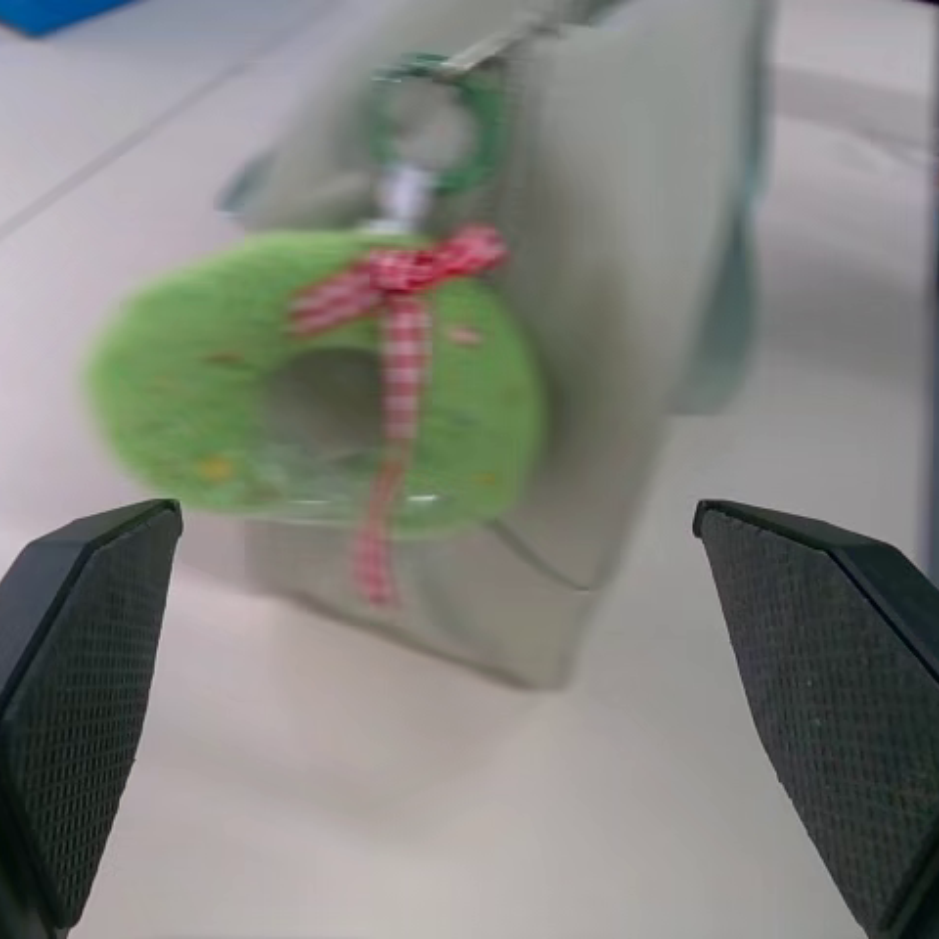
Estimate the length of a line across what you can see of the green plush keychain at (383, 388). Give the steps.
True size ≈ 6.1 cm
Edges: (276, 234), (477, 523)
Size in the image = √((477 − 276)² + (523 − 234)²) = 352 px
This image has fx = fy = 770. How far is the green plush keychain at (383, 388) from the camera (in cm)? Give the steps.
Distance = focal length × true size / size in the image = 770 × 6.1 / 352 = 13.3 cm
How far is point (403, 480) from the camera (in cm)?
13.6
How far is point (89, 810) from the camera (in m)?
0.072
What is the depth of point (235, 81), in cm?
43.9
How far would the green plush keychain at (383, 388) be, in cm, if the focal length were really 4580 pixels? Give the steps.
Distance = focal length × true size / size in the image = 4580 × 6.1 / 352 = 79.4 cm
